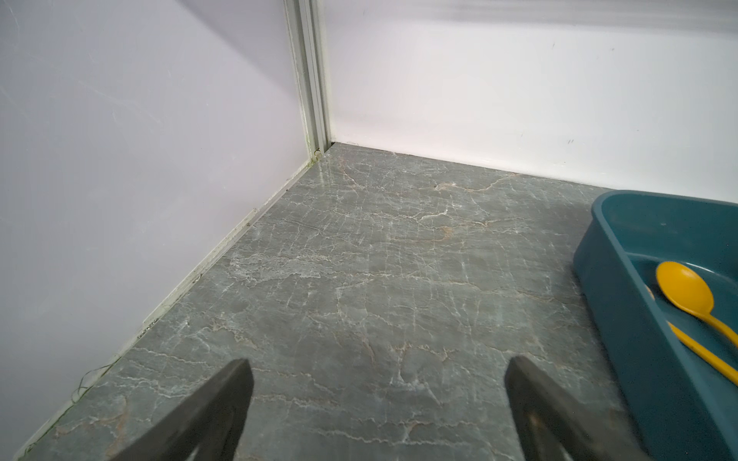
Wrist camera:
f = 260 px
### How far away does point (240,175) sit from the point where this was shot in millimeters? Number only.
331

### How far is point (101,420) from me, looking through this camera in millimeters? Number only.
173

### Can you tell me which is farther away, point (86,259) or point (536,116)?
point (536,116)

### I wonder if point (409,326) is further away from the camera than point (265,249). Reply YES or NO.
NO

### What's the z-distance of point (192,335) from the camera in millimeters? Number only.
215

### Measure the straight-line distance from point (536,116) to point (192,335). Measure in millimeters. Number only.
472

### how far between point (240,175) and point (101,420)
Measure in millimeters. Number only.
240

